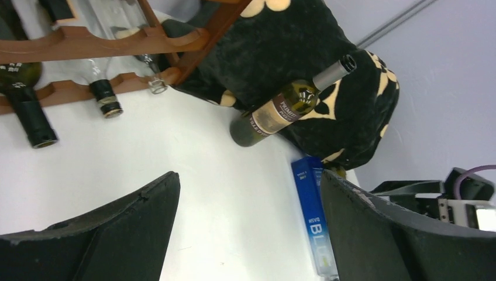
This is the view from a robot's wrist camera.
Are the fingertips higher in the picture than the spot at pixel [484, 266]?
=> Yes
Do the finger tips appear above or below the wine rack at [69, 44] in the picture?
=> Below
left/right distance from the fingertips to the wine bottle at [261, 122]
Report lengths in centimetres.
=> Right 2.2 cm
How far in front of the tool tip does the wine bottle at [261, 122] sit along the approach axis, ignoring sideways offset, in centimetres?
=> 26.7 cm
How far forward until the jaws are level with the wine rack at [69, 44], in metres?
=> 0.174 m
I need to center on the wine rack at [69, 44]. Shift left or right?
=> Left
